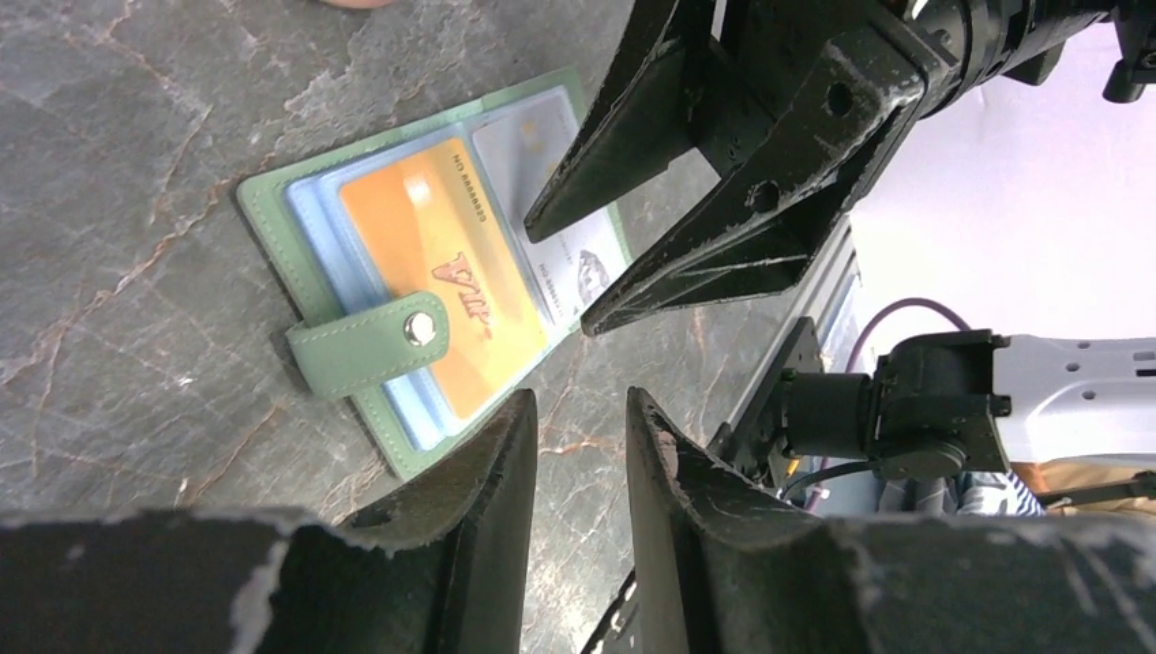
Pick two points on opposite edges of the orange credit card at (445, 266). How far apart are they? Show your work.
Physical span: about 8.7 cm
Opposite edges: (398, 161), (501, 388)
Apparent span = sqrt((501 - 398)^2 + (388 - 161)^2) = 249 px
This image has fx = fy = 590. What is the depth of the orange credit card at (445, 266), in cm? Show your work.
Depth = focal length * physical span / apparent span = 590 * 8.7 / 249 = 20.6 cm
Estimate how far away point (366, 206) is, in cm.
18.0
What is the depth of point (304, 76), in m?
0.175
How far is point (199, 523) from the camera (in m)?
0.034
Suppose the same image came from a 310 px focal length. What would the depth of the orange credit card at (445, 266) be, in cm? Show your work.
Depth = focal length * physical span / apparent span = 310 * 8.7 / 249 = 10.8 cm
